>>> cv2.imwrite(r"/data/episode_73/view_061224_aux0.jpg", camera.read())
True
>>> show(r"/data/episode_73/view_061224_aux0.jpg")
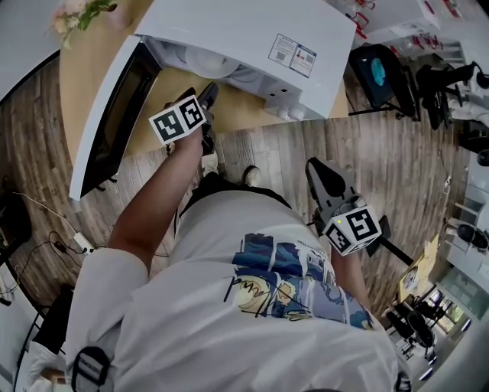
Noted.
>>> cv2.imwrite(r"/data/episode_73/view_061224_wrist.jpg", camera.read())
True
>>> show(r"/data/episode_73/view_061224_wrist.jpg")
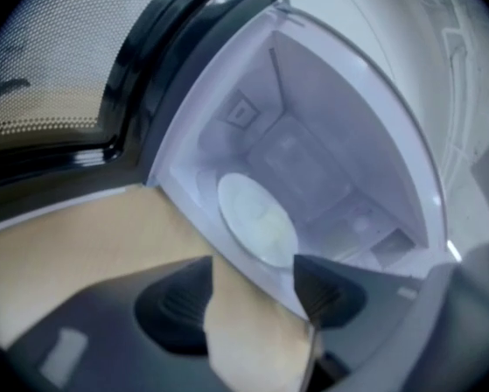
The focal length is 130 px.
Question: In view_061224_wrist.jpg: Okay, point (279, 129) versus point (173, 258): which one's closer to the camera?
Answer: point (173, 258)

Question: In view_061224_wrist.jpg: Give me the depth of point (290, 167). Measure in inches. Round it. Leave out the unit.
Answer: 13

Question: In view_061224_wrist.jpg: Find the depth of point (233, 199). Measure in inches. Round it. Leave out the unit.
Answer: 7

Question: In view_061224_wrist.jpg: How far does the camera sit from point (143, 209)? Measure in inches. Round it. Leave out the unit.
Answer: 5

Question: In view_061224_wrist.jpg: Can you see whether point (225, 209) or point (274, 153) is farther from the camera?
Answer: point (274, 153)

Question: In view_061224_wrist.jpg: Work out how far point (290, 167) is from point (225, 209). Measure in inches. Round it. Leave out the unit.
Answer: 10

